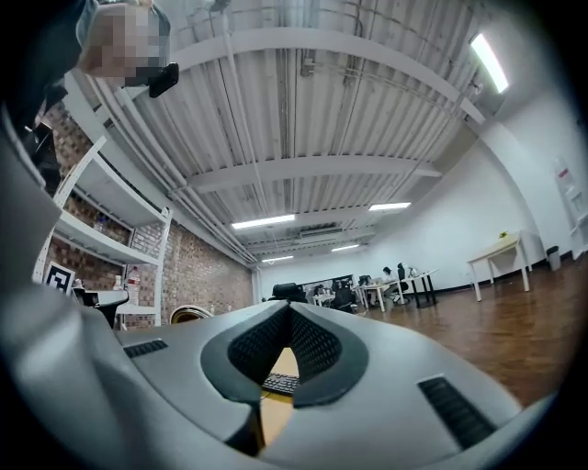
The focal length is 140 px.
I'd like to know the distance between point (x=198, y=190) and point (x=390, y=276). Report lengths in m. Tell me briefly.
Close to 5.03 m.

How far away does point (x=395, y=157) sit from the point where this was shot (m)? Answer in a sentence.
It's roughly 2.07 m from the lens.

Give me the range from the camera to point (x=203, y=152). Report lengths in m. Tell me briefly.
Roughly 1.58 m.

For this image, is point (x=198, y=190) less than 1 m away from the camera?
no

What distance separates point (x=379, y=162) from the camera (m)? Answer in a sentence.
I'd estimate 2.02 m.

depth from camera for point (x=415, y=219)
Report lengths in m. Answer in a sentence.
Point (x=415, y=219) sits about 3.10 m away.

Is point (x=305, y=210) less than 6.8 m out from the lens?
yes

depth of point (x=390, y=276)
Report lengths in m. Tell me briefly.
Close to 3.51 m.

